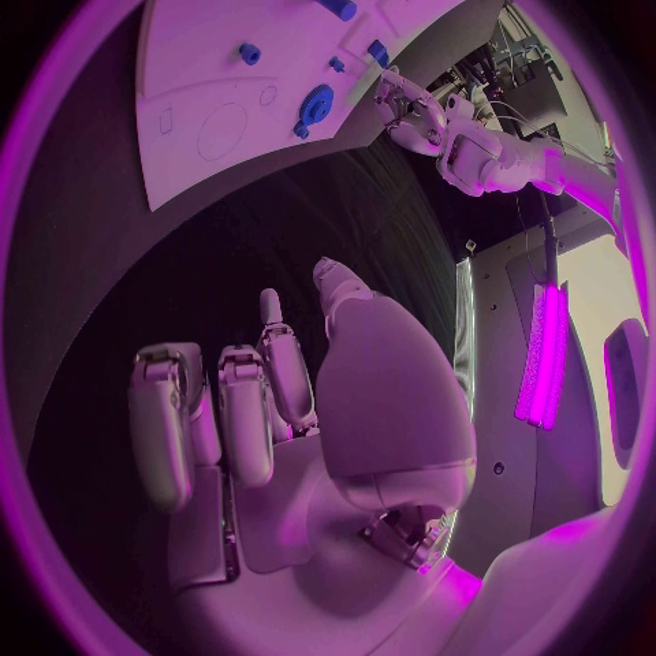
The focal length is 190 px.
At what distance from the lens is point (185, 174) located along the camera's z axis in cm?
14.6

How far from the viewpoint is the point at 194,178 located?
16.3 centimetres
